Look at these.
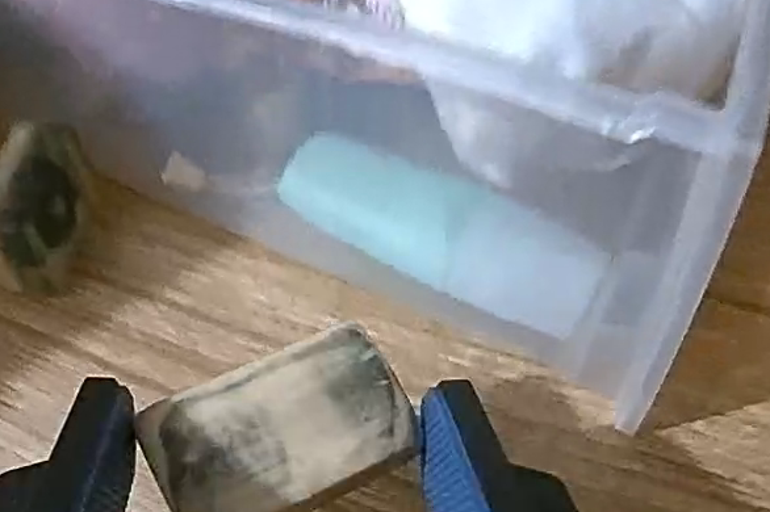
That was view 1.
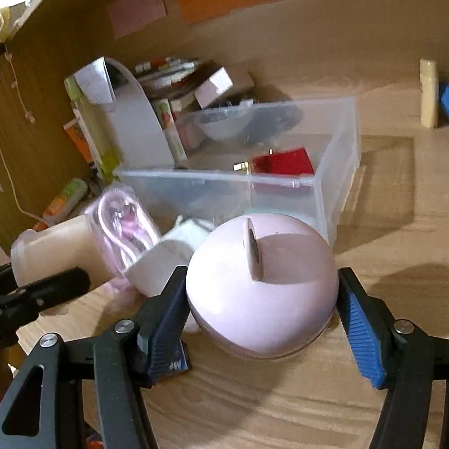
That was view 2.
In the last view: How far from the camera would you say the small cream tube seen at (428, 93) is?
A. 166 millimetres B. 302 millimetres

B. 302 millimetres

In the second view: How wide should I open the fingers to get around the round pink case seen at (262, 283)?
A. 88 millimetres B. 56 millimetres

B. 56 millimetres

